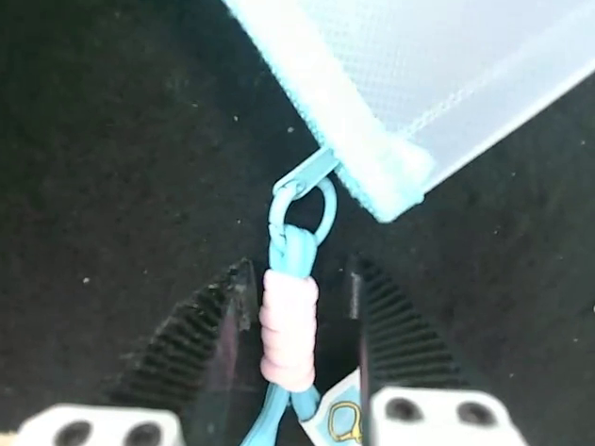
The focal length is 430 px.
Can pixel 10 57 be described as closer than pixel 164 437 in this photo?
No

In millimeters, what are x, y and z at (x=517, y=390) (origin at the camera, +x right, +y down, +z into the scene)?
(79, 61, 157)

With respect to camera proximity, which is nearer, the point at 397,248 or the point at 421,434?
the point at 421,434

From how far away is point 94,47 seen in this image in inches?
4.12

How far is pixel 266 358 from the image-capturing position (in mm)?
121

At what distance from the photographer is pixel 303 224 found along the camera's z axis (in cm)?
12.5

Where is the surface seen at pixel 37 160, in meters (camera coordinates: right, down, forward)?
(-0.067, -0.016, 0.110)

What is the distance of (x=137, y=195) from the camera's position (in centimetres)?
11.6

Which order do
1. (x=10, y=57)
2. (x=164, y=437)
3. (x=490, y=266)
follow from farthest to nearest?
(x=490, y=266)
(x=10, y=57)
(x=164, y=437)

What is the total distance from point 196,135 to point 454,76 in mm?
73

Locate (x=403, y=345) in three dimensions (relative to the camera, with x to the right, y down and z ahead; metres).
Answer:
(0.023, 0.027, 0.094)

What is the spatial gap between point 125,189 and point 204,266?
0.03 metres

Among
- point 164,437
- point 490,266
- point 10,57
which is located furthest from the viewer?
point 490,266

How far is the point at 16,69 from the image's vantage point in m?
0.10

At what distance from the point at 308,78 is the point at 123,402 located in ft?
0.23

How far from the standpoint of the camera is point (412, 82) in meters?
0.12

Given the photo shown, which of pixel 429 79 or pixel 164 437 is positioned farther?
pixel 429 79

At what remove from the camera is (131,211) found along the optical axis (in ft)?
0.39

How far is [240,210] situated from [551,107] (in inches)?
3.82

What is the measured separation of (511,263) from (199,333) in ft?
0.34

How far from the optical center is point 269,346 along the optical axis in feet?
0.39

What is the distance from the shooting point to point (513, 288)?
0.473 feet
